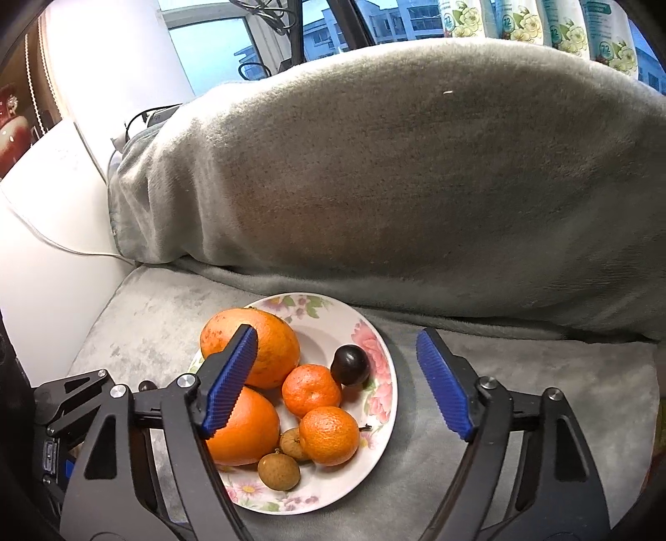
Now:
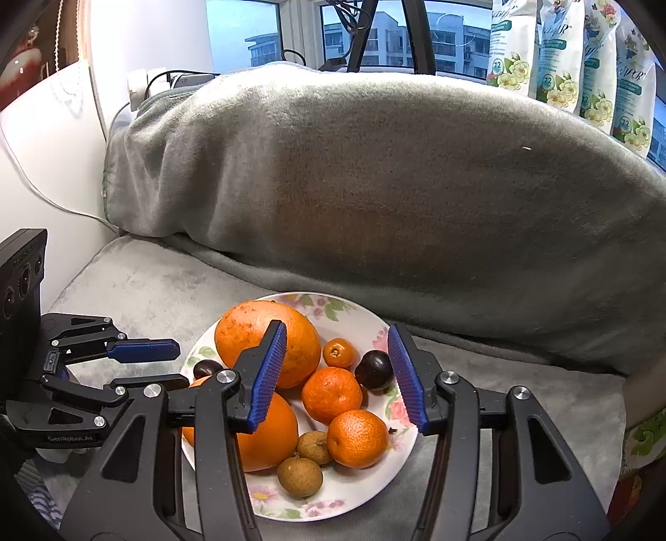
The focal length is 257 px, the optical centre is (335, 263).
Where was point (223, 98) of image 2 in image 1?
[178, 130]
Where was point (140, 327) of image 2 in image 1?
[157, 347]
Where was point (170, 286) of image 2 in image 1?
[180, 306]
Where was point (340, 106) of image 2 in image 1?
[257, 114]
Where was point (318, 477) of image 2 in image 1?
[292, 472]
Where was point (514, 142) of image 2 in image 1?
[432, 90]
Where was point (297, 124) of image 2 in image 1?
[229, 140]
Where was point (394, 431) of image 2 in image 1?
[370, 428]
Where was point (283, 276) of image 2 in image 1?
[274, 280]
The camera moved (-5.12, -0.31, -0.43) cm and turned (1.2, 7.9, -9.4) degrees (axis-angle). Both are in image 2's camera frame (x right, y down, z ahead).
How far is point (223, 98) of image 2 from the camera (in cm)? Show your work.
Same point in image 1: (178, 130)
Lens distortion: too large to triangulate
Estimated depth ≈ 16.3 cm
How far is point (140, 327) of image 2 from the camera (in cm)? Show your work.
Same point in image 1: (157, 347)
Lens distortion: too large to triangulate
Estimated depth ≈ 23.0 cm
